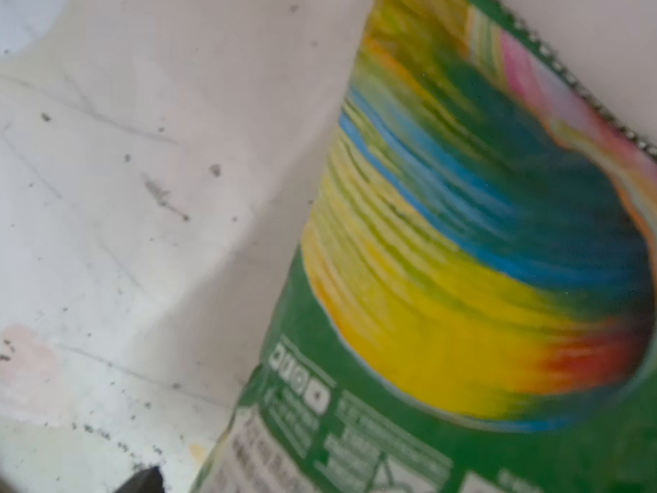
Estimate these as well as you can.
please estimate depth for the spot at pixel (55, 89)
(in millimetres) Reply in plain English.
The camera is separated from the spot at pixel (55, 89) by 124 millimeters.
Could you estimate how far the spot at pixel (92, 140) is from the camera in millimetres? Reply in plain English.
In this image, the depth of the spot at pixel (92, 140) is roughly 126 millimeters.
Give the depth of the spot at pixel (223, 202) relative to the camera. (in millimetres) Reply in plain English.
From the lens, the spot at pixel (223, 202) is about 121 millimeters away.
200 millimeters — is the spot at pixel (258, 312) closer than that to the camera? True or false?
True
